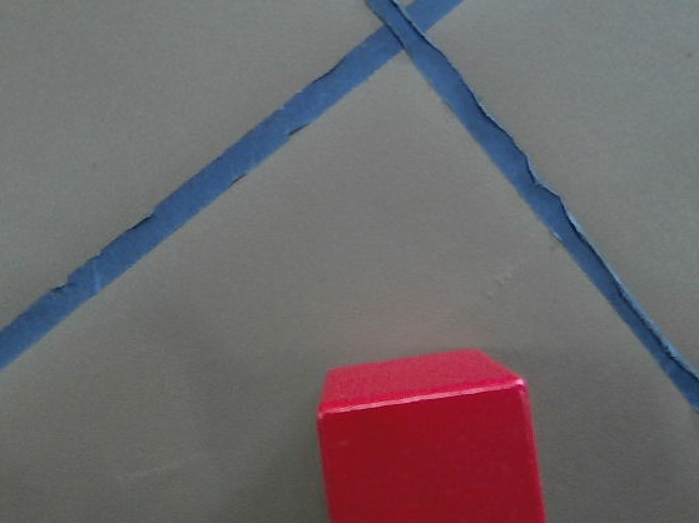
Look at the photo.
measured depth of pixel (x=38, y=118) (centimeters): 18.3
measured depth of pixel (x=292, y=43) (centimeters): 18.3
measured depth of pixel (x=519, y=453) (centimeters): 13.3
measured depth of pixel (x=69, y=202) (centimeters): 18.2
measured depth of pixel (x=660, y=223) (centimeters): 18.2
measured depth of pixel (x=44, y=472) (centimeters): 18.1
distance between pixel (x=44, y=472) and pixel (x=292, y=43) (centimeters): 15.3
